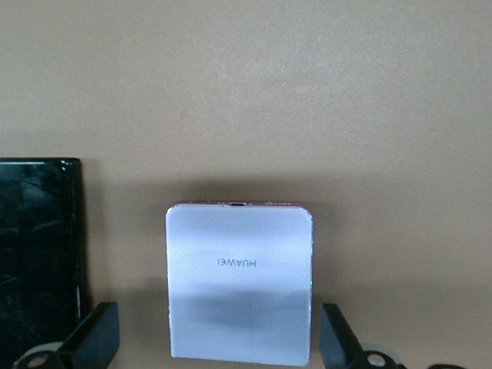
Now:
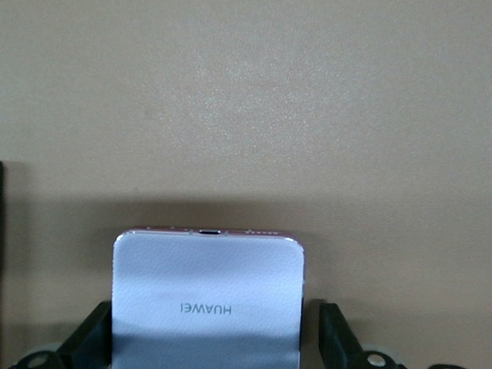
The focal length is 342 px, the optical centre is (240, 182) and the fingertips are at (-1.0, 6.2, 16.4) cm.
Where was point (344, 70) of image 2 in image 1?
[342, 63]
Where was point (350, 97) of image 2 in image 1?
[348, 86]
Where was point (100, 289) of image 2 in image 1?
[158, 250]
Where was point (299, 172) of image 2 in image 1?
[307, 152]
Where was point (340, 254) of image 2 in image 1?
[347, 219]
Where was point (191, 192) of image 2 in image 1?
[221, 173]
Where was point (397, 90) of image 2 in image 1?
[390, 75]
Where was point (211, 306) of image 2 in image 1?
[240, 260]
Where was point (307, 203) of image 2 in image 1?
[316, 177]
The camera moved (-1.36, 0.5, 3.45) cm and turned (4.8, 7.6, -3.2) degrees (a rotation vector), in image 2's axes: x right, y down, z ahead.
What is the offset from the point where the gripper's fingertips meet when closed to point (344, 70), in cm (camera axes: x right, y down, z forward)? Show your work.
Same point in image 1: (342, 63)
Lens distortion: small
Corrected for the turn = (342, 63) rotated by (-4.8, -7.6, 3.2) degrees = (298, 102)
Disparity in x = 298 - 344 = -46 px
Pixels from centre = 298 - 240 = 58 px
Depth = (focal length * move right - pixels from centre * move ahead) / disparity = (342 * (-1.36) - 58 * 3.45) / (-46) = (-465.12 - 200.1) / (-46) = -665.22 / (-46) = 14.5 cm
Right of the camera = (x - centre x) * depth / focal length = (344 - 240) * 14.5 / 342 = 4.4 cm
Down from the camera = (y - centre y) * depth / focal length = (70 - 182) * 14.5 / 342 = -4.7 cm
Offset = (right, down, depth) - fingertips = (4.4, -4.7, 14.5) - (-1.0, 6.2, 16.4) = (5.4, -10.9, -1.9) cm
Between the fingers? no
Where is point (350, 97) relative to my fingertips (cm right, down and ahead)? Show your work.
Same point in image 1: (348, 86)
Lens distortion: small
Corrected for the turn = (348, 86) rotated by (-4.8, -7.6, 3.2) degrees = (302, 123)
Disparity in x = 302 - 350 = -48 px
Pixels from centre = 302 - 240 = 62 px
Depth = (focal length * move right - pixels from centre * move ahead) / disparity = (342 * (-1.36) - 62 * 3.45) / (-48) = (-465.12 - 213.9) / (-48) = -679.02 / (-48) = 14.1 cm
Right of the camera = (x - centre x) * depth / focal length = (350 - 240) * 14.1 / 342 = 4.5 cm
Down from the camera = (y - centre y) * depth / focal length = (97 - 182) * 14.1 / 342 = -3.5 cm
Offset = (right, down, depth) - fingertips = (4.5, -3.5, 14.1) - (-1.0, 6.2, 16.4) = (5.5, -9.7, -2.3) cm
Between the fingers? no
